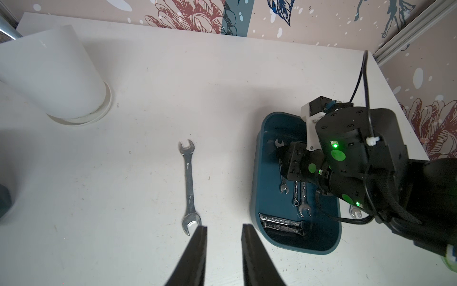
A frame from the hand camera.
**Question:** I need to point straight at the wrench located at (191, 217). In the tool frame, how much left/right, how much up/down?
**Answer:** 0.066 m left and 0.170 m down.

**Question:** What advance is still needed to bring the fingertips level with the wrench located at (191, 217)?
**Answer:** Approx. 0.147 m.

